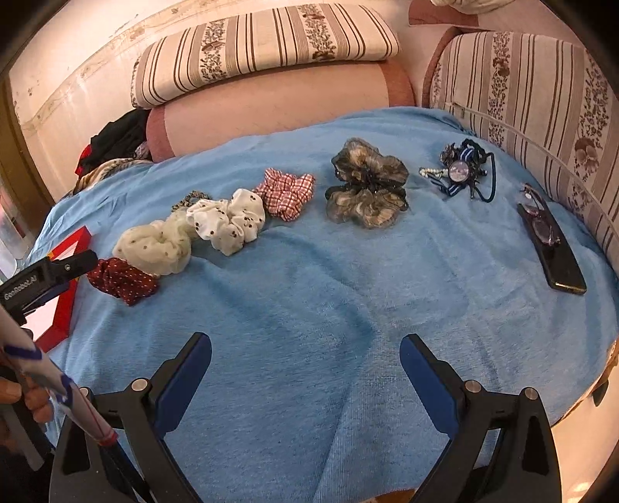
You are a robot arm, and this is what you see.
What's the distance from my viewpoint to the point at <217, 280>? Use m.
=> It's about 0.219 meters away.
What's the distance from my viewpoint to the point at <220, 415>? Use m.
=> It's about 0.137 meters away.
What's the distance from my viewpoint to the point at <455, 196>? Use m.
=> It's about 0.266 meters away.
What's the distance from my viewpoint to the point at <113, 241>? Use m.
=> It's about 0.308 meters away.
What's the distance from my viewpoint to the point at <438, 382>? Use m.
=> It's about 0.068 meters away.
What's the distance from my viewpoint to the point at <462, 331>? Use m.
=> It's about 0.147 meters away.
